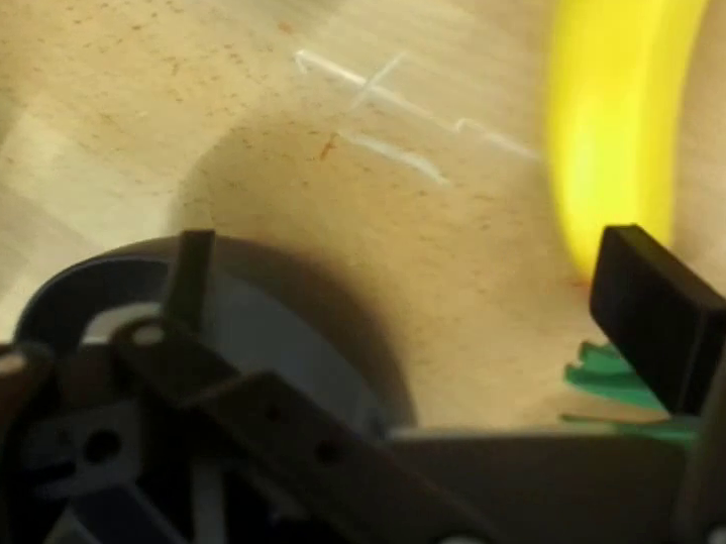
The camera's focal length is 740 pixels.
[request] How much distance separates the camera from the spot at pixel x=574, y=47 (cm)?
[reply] Approximately 20.3 centimeters.
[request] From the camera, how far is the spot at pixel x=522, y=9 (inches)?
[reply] Approximately 8.9 inches.
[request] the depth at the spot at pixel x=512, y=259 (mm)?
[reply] Approximately 266 millimeters.
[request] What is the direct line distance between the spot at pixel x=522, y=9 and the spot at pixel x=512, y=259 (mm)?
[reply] Approximately 85 millimeters.
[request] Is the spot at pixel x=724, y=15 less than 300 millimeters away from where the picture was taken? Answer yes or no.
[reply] Yes.
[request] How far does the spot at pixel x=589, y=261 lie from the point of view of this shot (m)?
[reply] Approximately 0.230 meters.
